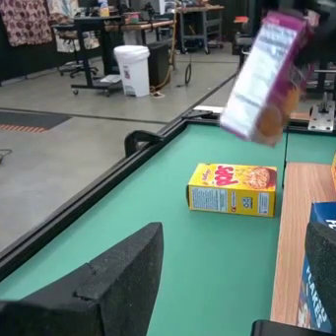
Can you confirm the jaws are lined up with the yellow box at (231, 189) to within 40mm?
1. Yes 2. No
2
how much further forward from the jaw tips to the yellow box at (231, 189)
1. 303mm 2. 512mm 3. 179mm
1
